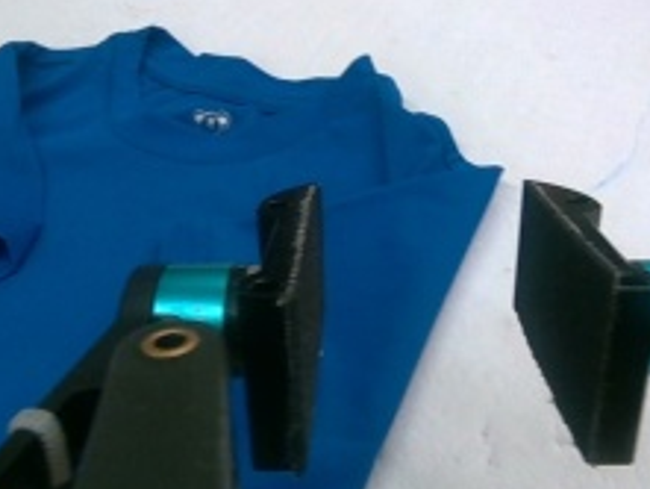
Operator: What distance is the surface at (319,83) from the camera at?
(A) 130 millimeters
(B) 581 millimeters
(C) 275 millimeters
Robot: C
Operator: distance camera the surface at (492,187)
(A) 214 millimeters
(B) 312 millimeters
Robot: A
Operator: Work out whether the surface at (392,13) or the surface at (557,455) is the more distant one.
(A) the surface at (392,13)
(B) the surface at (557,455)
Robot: A
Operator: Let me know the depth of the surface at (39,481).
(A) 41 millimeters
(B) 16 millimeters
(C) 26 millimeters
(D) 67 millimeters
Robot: D
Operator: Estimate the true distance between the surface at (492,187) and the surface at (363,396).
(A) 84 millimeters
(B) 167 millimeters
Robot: A
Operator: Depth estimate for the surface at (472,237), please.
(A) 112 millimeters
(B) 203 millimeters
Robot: B
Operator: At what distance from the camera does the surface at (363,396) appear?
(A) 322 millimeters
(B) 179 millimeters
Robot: B
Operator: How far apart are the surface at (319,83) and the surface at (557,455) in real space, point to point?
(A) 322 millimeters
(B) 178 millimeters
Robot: B
